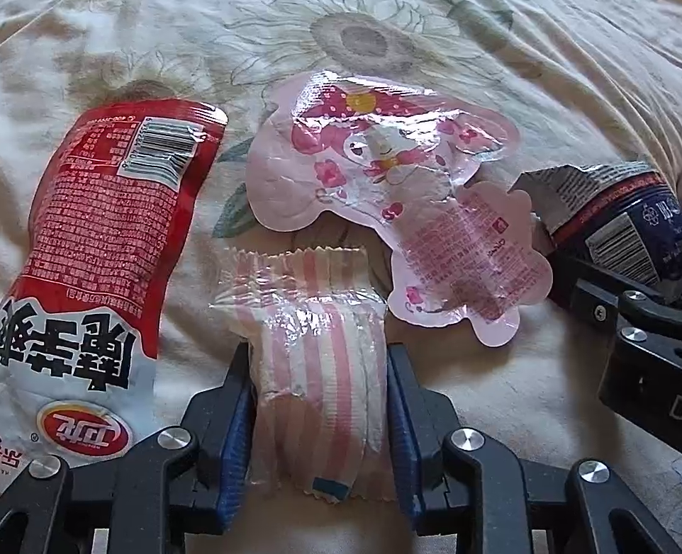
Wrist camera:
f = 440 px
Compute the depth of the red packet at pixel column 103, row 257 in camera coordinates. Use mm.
The camera is 110 mm from the red packet at pixel column 103, row 257.

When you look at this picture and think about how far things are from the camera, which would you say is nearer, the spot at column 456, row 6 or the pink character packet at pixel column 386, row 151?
The pink character packet at pixel column 386, row 151 is nearer the lens.

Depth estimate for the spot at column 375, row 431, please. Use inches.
Its depth is about 3.7 in.

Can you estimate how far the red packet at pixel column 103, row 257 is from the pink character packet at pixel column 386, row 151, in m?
Around 0.099 m.

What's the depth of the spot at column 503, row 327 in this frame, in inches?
Approximately 5.0 in.

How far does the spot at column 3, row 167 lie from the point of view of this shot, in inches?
Maybe 4.6 in.

